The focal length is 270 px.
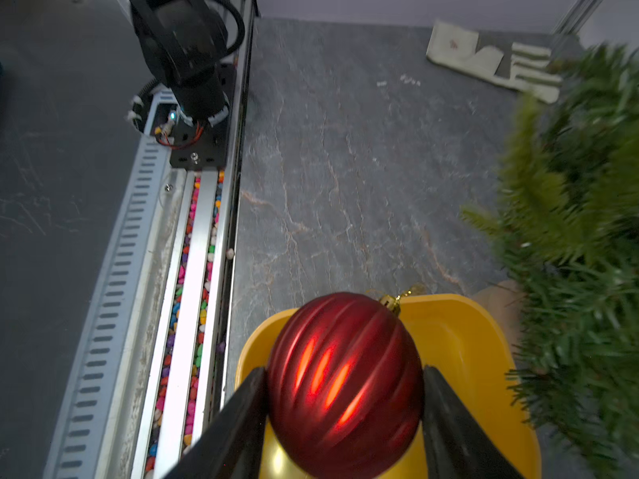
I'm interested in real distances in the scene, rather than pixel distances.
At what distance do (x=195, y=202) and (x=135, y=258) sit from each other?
3.58 inches

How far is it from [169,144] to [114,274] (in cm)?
17.2

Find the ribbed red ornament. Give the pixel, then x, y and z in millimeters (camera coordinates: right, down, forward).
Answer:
(343,328), at (8, 26, 85)

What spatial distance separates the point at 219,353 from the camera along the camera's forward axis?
30.5 centimetres

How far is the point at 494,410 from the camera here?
250 millimetres

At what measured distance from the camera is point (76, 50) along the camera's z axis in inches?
17.95

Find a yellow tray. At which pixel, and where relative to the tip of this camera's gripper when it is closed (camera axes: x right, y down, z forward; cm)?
[465, 332], offset (15.1, 4.6, 18.6)

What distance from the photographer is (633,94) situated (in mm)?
96

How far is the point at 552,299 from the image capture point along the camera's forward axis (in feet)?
0.394

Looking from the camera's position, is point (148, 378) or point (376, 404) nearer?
point (376, 404)

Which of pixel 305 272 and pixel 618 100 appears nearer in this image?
pixel 618 100

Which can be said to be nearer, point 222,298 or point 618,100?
point 618,100

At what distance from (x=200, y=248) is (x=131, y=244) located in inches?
3.11

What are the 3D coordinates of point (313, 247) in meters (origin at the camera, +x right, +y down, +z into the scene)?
(-0.005, 0.009, 0.339)

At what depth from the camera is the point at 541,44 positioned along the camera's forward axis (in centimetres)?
51.0

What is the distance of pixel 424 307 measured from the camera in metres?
0.264

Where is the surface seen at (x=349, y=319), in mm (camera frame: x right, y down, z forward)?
(10, 24, 86)

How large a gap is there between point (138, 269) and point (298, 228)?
0.617 feet

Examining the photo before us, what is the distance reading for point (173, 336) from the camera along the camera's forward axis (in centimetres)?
30.8
